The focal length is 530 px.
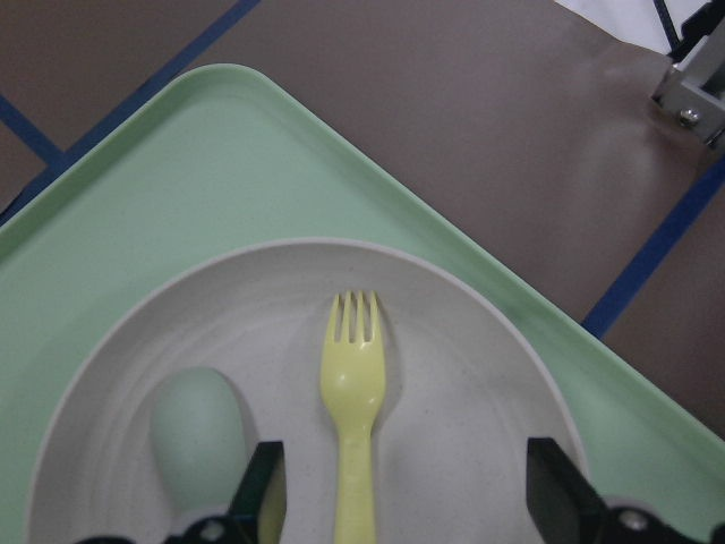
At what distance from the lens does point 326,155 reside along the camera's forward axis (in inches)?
9.99

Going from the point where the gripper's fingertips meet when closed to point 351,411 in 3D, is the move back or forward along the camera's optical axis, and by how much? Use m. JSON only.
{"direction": "forward", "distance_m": 0.041}

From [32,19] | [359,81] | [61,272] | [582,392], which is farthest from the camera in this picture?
[32,19]

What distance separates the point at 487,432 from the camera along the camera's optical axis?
0.204 m

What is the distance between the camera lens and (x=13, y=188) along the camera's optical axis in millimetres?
260

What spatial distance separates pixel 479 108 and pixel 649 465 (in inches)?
6.88

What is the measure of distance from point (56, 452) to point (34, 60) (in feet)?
0.692

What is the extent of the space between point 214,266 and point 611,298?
16.9 cm

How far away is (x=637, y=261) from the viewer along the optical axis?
233mm

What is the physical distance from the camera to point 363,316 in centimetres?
21.5

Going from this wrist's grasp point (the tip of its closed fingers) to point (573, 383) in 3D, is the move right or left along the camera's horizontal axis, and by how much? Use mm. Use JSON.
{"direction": "right", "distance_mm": 75}

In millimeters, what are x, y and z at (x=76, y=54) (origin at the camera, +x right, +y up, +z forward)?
(-154, 117, 281)

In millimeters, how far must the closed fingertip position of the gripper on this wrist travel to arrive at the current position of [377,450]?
49

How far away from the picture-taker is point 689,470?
0.206m

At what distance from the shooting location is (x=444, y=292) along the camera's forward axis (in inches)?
8.22

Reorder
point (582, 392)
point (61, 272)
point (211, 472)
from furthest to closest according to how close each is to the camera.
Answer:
1. point (61, 272)
2. point (582, 392)
3. point (211, 472)

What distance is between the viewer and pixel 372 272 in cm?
21.7

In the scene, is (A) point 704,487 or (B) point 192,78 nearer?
(A) point 704,487

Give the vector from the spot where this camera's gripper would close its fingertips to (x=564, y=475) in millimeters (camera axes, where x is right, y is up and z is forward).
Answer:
(37, 9, -33)

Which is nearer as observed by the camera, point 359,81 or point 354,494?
point 354,494

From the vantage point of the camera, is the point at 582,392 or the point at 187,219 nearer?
the point at 582,392

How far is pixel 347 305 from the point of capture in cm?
21.7

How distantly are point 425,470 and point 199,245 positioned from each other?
0.140 m

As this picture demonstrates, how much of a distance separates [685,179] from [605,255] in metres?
0.055

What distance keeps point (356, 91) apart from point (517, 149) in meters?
0.085

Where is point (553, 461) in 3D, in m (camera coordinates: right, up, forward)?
(0.049, -0.048, 0.135)

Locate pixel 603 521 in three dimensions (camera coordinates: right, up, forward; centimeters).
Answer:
(4.9, -5.1, 10.7)
